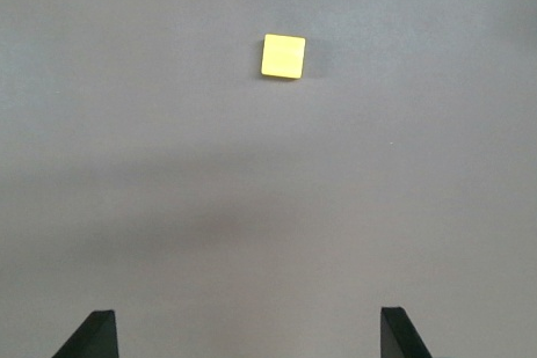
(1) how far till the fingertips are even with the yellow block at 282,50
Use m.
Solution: 0.407
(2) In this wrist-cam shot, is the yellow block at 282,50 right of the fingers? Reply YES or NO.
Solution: YES
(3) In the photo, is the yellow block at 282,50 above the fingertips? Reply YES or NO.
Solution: YES
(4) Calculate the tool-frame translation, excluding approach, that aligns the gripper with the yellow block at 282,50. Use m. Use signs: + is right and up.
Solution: 0.019, 0.141
